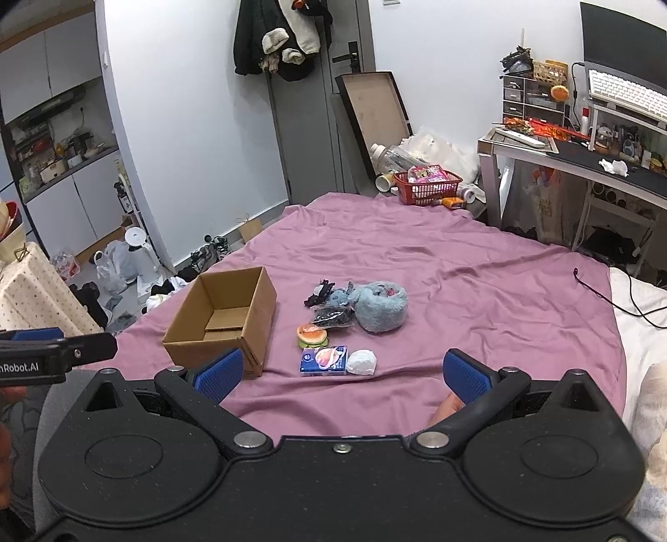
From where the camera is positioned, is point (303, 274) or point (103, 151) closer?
point (303, 274)

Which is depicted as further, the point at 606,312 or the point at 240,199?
the point at 240,199

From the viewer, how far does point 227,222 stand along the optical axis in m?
1.72

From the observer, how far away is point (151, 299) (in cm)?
91.6

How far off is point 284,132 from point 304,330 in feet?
5.19

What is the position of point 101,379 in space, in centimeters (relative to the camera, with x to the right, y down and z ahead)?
(-7.1, 3.1, 6.7)

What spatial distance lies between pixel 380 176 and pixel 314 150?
73.6cm

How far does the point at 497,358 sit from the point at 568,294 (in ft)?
0.83

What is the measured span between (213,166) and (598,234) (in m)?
1.82

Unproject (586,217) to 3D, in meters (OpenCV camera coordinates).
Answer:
(0.743, -0.176, 0.718)

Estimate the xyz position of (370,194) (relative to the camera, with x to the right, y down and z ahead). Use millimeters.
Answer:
(101, -288, 1087)

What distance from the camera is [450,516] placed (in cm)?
3.6

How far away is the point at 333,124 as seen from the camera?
147.1 centimetres

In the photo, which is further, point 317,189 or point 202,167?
point 317,189

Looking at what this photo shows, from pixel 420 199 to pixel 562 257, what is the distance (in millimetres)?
453

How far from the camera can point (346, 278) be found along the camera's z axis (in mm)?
642

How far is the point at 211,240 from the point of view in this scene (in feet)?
5.34

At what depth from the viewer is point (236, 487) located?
0.04 metres

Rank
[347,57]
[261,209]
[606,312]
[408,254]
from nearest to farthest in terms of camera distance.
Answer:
1. [606,312]
2. [408,254]
3. [347,57]
4. [261,209]

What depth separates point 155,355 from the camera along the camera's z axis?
1.748ft

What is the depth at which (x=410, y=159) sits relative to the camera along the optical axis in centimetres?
102.4

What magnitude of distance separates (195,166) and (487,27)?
1491 millimetres

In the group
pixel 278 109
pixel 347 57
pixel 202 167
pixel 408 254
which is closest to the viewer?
pixel 408 254
